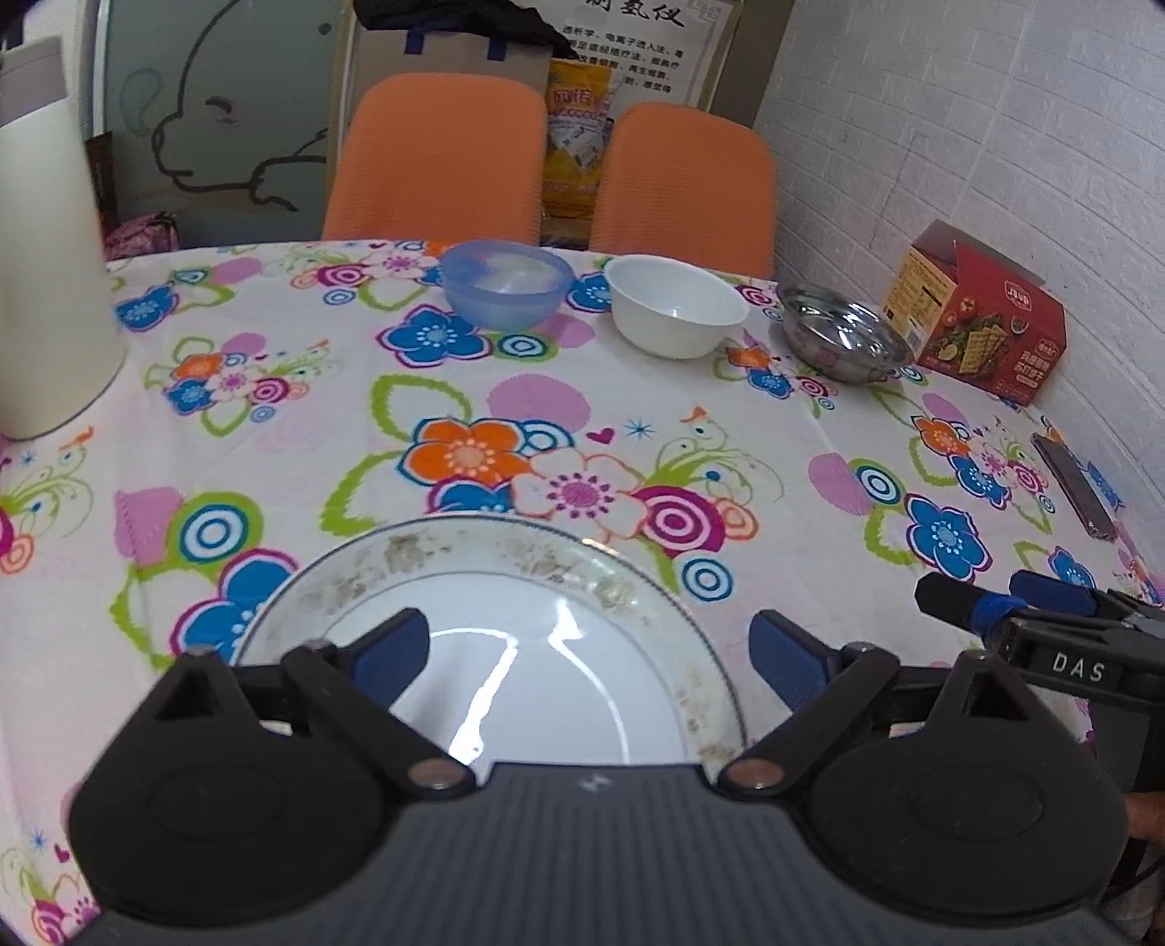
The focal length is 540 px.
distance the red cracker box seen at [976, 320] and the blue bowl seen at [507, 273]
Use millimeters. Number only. 510
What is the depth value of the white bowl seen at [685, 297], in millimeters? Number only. 439
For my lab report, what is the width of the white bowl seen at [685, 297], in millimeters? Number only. 91
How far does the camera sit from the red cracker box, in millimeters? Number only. 492
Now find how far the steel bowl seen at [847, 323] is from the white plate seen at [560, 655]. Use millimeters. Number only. 442
